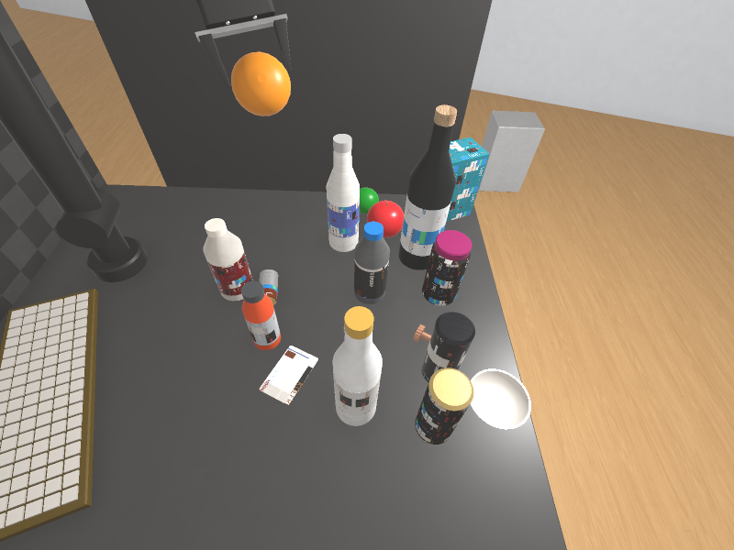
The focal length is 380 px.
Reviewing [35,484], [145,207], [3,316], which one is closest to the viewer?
[35,484]

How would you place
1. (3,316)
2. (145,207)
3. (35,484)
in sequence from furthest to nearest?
(145,207) > (3,316) > (35,484)

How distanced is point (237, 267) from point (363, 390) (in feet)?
1.011

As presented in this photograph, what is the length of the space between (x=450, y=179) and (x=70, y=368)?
2.122 feet

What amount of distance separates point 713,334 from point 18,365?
2158 mm

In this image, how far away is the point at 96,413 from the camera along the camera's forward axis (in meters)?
0.546

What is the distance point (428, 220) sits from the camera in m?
0.648

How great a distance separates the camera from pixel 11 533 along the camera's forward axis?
443 mm

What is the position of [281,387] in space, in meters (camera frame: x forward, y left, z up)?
(0.581, 0.130, -0.170)

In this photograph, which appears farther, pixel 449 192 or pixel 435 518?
pixel 449 192

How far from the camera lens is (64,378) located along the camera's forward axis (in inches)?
22.10

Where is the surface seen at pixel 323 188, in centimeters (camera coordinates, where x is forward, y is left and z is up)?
(121.3, 13.8, 27.4)

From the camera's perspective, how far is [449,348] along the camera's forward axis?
0.501 meters

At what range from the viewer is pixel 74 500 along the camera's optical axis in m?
0.465

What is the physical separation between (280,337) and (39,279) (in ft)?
1.535

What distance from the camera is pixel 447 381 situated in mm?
454

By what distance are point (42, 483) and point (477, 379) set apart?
587 mm

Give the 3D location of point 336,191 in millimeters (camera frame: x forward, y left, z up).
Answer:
(661, 53, 145)

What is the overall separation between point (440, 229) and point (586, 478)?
1030mm

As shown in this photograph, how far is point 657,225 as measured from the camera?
6.482ft

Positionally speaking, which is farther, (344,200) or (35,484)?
(344,200)

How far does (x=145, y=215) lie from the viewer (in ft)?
2.682

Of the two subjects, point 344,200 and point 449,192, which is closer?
point 449,192
